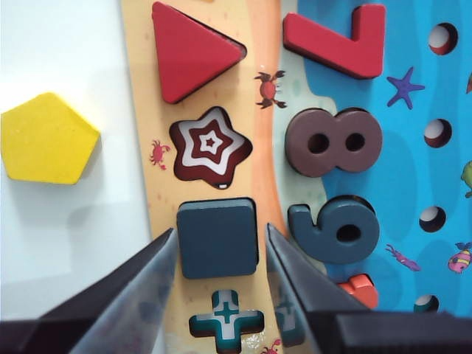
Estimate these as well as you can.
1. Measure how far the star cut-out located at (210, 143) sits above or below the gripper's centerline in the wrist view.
3.2 centimetres up in the tool frame.
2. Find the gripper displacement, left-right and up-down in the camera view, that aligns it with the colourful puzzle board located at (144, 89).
Move the gripper 3.0 centimetres to the left and 5.4 centimetres up.
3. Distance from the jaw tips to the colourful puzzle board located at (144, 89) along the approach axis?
Still 2.3 centimetres.
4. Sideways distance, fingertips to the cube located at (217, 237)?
Should be 0.1 centimetres to the left.
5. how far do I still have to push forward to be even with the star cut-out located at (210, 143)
About 2.3 centimetres.
